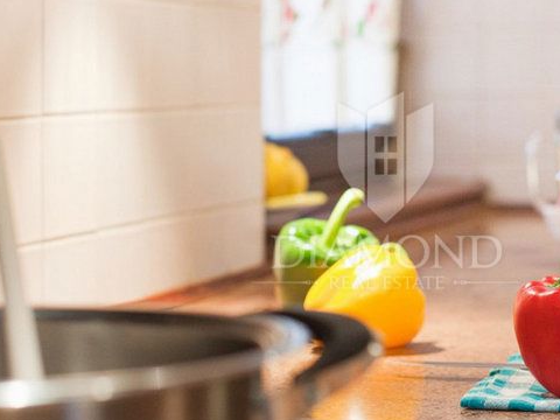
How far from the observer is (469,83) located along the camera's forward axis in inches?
131

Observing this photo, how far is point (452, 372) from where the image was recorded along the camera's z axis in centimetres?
149

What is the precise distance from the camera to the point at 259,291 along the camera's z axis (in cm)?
204

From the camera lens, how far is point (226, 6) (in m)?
2.15

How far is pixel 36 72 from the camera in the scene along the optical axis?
171 cm

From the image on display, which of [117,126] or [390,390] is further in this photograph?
[117,126]

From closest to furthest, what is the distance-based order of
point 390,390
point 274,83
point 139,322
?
point 139,322 < point 390,390 < point 274,83

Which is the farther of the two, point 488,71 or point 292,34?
point 488,71

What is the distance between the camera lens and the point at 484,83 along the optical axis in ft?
10.9

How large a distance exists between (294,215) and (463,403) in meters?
1.09

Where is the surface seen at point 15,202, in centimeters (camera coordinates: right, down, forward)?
(-29, -1, 168)

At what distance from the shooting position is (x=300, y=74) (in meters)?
2.80

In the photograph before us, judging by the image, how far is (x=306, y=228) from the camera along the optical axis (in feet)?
5.74

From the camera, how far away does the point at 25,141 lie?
169cm

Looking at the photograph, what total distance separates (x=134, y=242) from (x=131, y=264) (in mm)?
28

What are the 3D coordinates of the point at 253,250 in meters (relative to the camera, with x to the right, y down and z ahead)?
(-0.04, 0.06, 2.27)

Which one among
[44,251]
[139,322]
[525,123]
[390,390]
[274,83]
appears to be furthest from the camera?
[525,123]

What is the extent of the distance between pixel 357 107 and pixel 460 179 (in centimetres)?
44

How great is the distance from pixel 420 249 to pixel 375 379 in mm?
722

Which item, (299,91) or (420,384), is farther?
(299,91)

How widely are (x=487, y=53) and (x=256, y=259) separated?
1217 mm

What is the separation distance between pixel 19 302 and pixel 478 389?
68 cm

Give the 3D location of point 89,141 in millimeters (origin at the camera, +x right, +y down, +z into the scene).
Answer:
(-225, -81, 1822)
